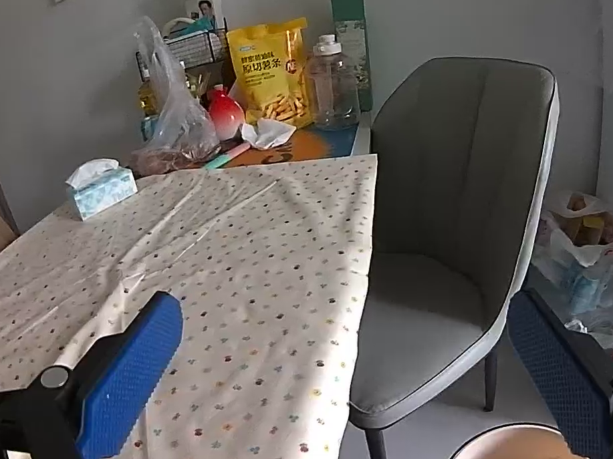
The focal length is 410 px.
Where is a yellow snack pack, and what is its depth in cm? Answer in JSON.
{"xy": [266, 52], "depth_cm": 98.8}
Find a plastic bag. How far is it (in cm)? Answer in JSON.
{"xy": [184, 139], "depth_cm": 92.0}
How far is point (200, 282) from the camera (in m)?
0.477
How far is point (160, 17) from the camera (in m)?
1.190
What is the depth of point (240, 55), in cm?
98.1
